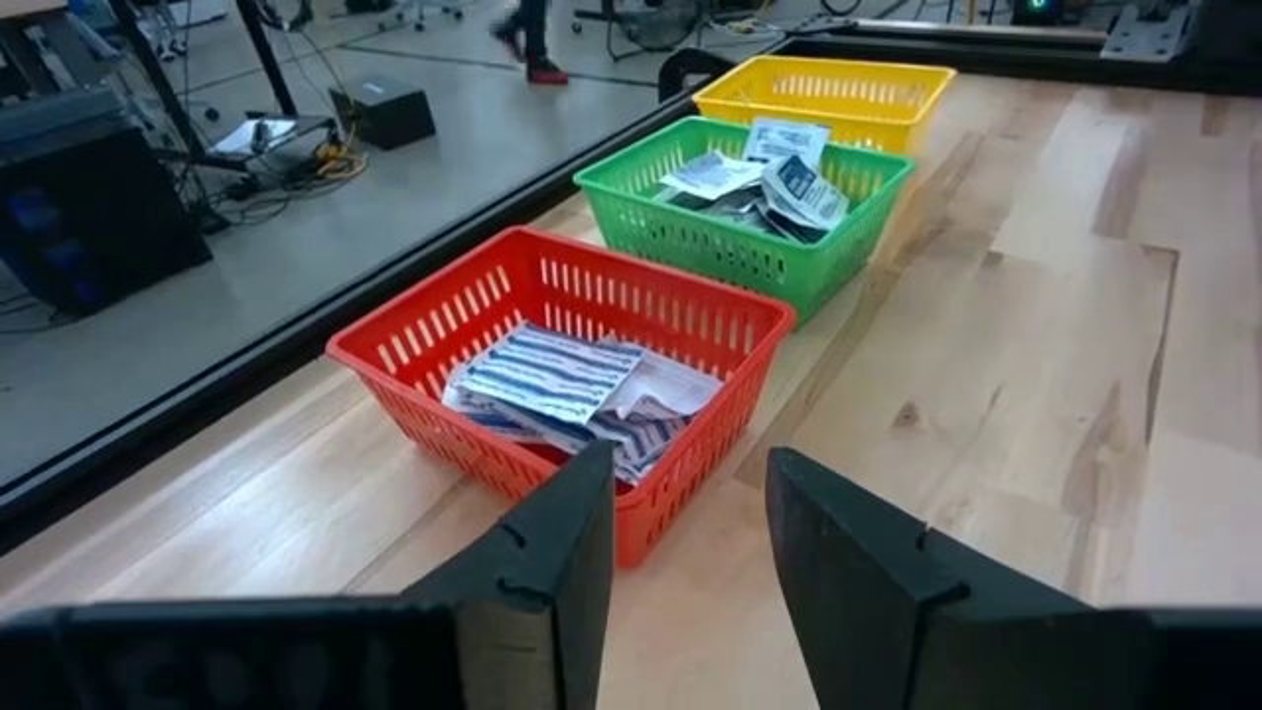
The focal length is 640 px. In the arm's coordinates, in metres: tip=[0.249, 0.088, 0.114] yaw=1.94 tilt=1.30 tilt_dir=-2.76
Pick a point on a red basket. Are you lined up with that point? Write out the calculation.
Red basket: pixel (541, 279)
Going straight down, the gripper lands: below the picture
Offset right in the picture ≈ -0.062 m
Offset up in the picture ≈ 0.202 m
Picture right, in the arm's axes = (cos(yaw), sin(yaw)) = (cos(1.94), sin(1.94)) = (-0.361, 0.933)
Picture up, in the arm's axes = (-sin(yaw), cos(yaw)) = (-0.933, -0.361)
Move = offset right · picture right + offset up · picture up = -0.062 · (-0.361, 0.933) + 0.202 · (-0.933, -0.361) = (-0.166, -0.131) m
Goal = tip + move = (0.249, 0.088) + (-0.166, -0.131) = (0.083, -0.043) m
Length of the move = √((-0.166)² + (-0.131)²) = 0.211 m
Lined up (within 0.02 m)? 0.211 ≥ 0.02, so no
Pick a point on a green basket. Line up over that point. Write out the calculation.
Green basket: pixel (699, 243)
Going straight down, the gripper lands: below the picture
Offset right in the picture ≈ 0.017 m
Offset up in the picture ≈ 0.220 m
Picture right, in the arm's axes = (cos(yaw), sin(yaw)) = (cos(1.94), sin(1.94)) = (-0.361, 0.933)
Picture up, in the arm's axes = (-sin(yaw), cos(yaw)) = (-0.933, -0.361)
Move = offset right · picture right + offset up · picture up = 0.017 · (-0.361, 0.933) + 0.220 · (-0.933, -0.361) = (-0.211, -0.064) m
Goal = tip + move = (0.249, 0.088) + (-0.211, -0.064) = (0.038, 0.024) m
Length of the move = √((-0.211)² + (-0.064)²) = 0.220 m
Lined up already (within 0.02 m)? 0.220 ≥ 0.02, so no
